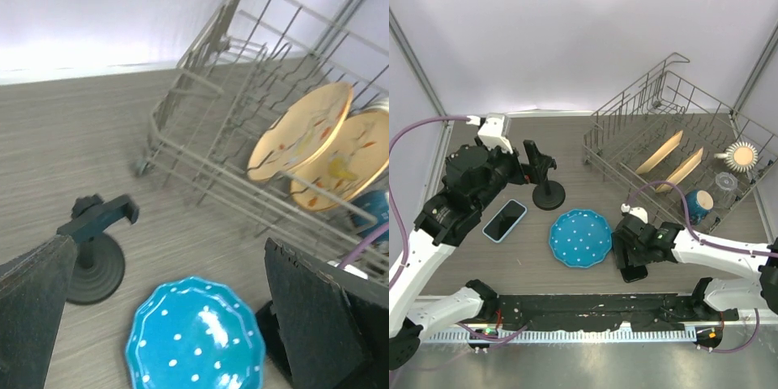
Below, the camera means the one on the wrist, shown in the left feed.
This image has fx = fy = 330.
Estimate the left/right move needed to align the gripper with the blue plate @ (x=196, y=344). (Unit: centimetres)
right 3.3
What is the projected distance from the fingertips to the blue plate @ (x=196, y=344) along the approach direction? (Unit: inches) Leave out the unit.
2.4
